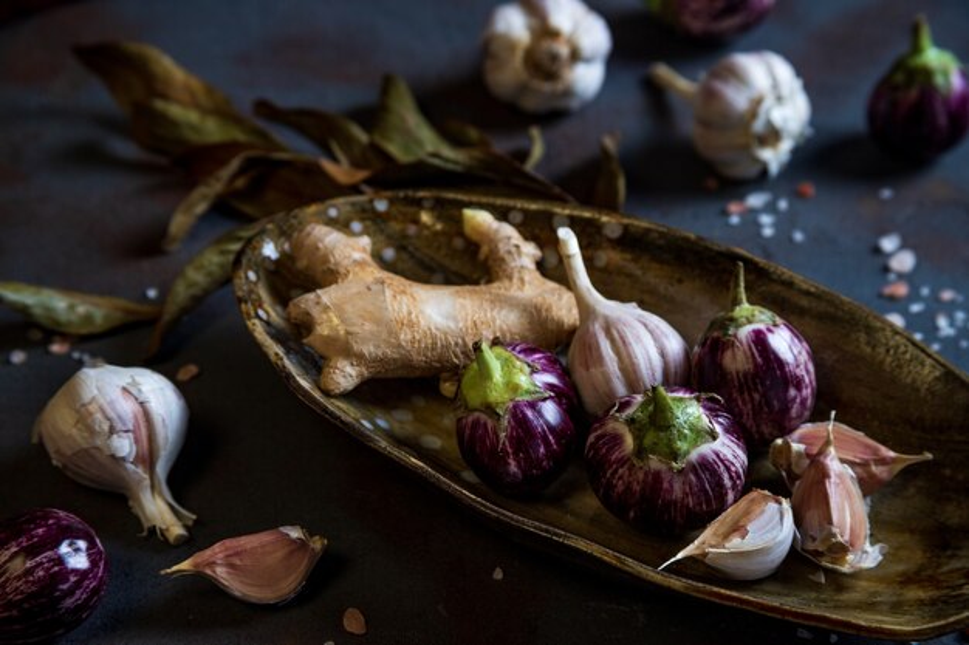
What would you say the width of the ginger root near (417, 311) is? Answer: 2.5 inches
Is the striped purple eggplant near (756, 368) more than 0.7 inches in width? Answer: Yes
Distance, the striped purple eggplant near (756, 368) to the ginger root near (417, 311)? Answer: 5.1 inches
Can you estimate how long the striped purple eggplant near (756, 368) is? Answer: 2.5 inches
